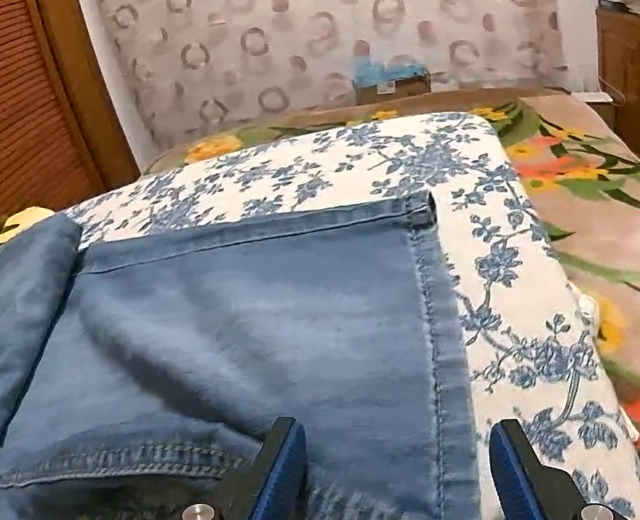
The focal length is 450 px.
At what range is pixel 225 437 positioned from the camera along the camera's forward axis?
0.479 ft

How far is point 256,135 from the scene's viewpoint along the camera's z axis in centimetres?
143.9

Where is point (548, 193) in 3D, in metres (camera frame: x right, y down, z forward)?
(0.410, -0.133, 0.743)

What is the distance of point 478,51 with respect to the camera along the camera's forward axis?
1831 millimetres

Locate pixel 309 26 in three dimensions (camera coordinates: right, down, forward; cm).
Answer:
(-8.6, -108.1, 188.9)

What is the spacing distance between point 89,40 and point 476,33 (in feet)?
5.908

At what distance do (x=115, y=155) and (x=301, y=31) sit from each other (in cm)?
98.0

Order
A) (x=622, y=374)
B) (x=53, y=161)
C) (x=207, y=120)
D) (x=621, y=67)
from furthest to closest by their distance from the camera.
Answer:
(x=207, y=120), (x=621, y=67), (x=53, y=161), (x=622, y=374)

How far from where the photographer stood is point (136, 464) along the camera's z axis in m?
0.138

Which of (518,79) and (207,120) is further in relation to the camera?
(207,120)

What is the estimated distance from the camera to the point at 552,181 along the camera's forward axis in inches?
30.44

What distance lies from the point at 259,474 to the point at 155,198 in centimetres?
40.1

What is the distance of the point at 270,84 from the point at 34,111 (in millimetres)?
1202

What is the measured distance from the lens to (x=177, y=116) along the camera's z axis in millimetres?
2210

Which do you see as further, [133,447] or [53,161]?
[53,161]

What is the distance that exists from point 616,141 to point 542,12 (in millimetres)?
1138

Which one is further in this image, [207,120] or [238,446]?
[207,120]

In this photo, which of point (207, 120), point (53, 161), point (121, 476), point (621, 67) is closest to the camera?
point (121, 476)

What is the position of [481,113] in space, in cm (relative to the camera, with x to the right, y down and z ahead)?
(45.5, -44.4, 121.7)

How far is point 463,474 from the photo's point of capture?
121 millimetres

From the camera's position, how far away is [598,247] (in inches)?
22.57

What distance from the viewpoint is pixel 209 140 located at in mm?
1535

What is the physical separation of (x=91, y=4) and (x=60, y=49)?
1012 millimetres
